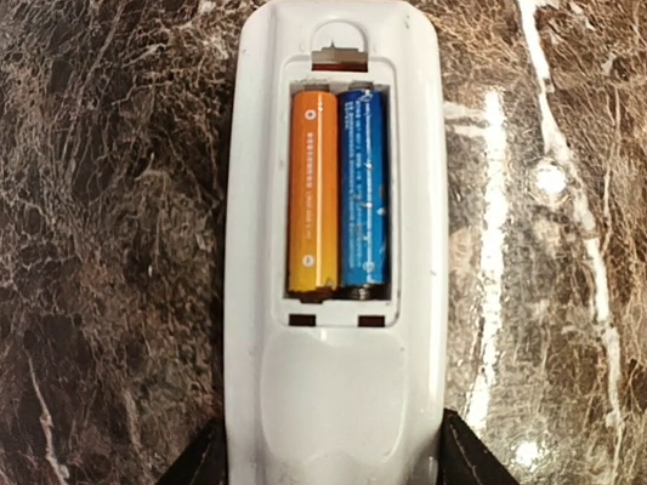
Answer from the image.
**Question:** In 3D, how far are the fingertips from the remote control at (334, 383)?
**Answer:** 2.6cm.

